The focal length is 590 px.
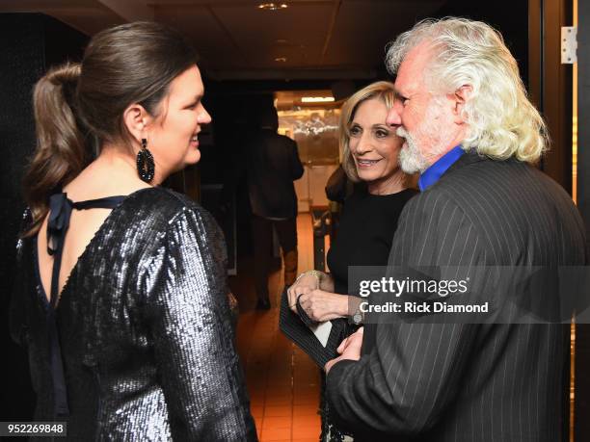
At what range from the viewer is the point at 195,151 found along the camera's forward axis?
1.34 m

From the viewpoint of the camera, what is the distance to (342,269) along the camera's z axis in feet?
6.97

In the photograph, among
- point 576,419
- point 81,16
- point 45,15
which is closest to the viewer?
point 576,419

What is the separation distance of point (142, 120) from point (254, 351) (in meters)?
4.11

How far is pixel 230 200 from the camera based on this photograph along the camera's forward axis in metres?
8.02

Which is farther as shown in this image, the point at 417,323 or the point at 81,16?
the point at 81,16

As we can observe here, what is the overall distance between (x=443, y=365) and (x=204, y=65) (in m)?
6.67

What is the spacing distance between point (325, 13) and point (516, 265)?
375cm

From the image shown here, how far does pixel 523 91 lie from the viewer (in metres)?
1.47

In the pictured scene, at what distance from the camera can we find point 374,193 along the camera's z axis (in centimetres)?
223

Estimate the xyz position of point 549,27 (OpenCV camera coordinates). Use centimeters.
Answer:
(96, -73, 223)

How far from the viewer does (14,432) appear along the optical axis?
8.37 feet

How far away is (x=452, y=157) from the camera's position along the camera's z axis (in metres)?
1.36

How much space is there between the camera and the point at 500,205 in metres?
1.18

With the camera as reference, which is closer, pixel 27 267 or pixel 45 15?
pixel 27 267

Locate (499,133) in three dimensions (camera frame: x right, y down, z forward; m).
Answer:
(0.44, -0.19, 1.29)

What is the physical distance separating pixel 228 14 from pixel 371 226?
9.72 feet

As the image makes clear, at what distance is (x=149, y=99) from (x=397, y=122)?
0.69 meters

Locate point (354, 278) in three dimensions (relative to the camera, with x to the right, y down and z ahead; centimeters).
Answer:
(21, 20, 208)

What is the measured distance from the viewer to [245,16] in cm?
457

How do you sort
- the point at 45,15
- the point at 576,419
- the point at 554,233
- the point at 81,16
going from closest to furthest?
1. the point at 554,233
2. the point at 576,419
3. the point at 45,15
4. the point at 81,16

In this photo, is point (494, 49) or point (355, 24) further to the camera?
point (355, 24)

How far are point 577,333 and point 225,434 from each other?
156 cm
